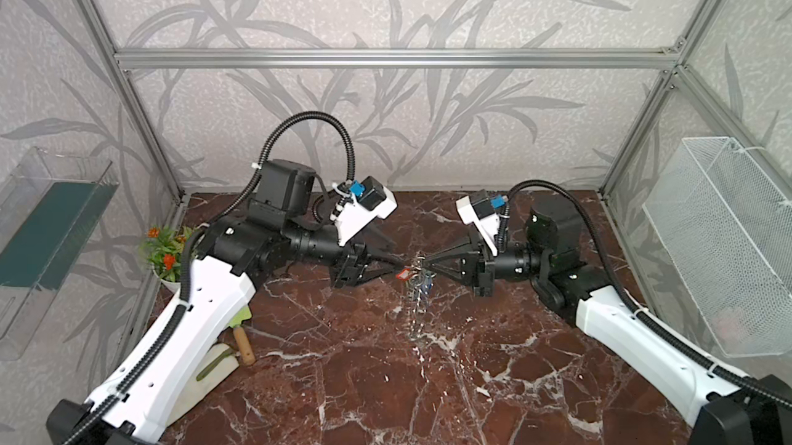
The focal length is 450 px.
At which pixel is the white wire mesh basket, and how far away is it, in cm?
(757, 290), 78.0 cm
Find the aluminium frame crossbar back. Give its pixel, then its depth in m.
(626, 58), 0.977 m
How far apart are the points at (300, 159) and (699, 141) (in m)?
0.88
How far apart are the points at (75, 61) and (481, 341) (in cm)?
98.5
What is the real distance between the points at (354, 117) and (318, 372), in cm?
60.4
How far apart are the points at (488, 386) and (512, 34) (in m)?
0.73
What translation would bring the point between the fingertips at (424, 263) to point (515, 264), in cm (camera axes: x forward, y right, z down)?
-4.0, 13.0, 0.0
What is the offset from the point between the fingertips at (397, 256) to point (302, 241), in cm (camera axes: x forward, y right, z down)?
-7.9, -12.7, -2.5
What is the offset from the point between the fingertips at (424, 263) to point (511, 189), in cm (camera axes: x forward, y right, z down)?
-3.4, 12.6, -11.1
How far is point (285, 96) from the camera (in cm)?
106.0
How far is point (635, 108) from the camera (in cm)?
110.1
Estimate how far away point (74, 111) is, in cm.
87.7
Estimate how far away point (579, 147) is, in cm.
119.8
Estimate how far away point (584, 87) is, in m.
1.06
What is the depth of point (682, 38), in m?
0.94
